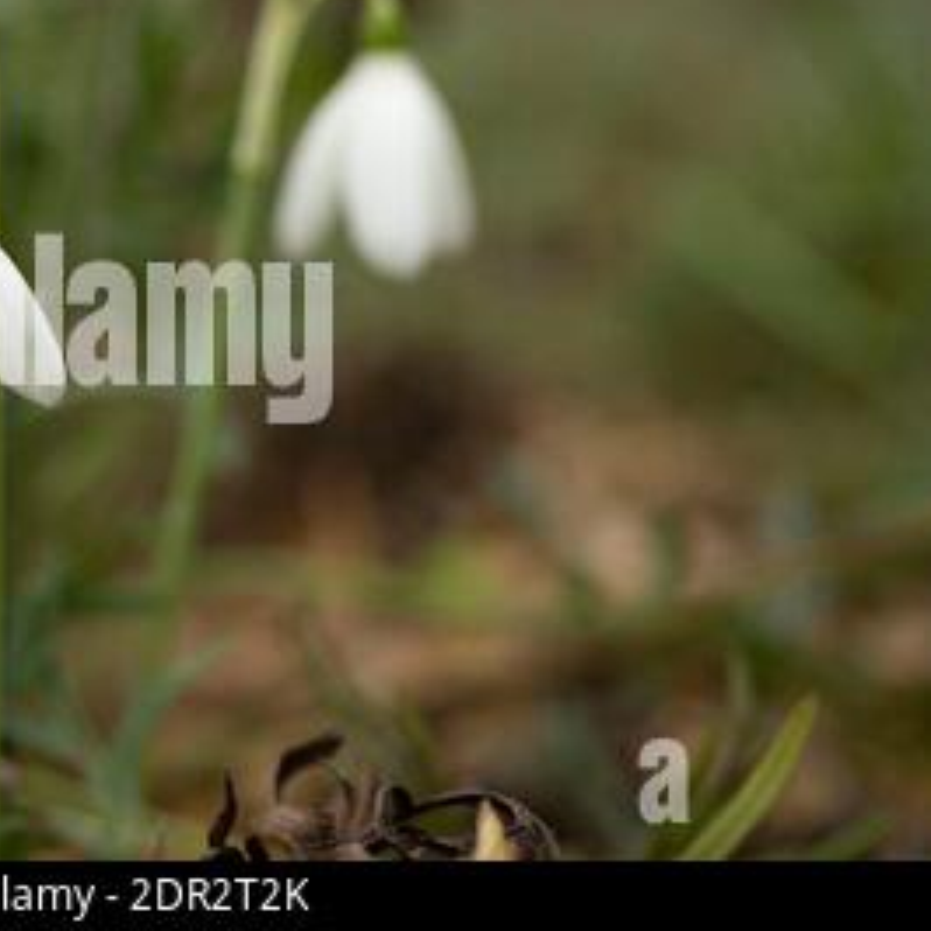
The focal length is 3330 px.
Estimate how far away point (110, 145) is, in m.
0.476
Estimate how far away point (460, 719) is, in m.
0.496
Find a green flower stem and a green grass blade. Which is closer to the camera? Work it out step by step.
Green flower stem: pixel (236, 236), depth ≈ 40.6 cm
Green grass blade: pixel (754, 789), depth ≈ 33.5 cm
Depths: 33.5 < 40.6
Answer: green grass blade
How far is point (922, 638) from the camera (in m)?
0.541
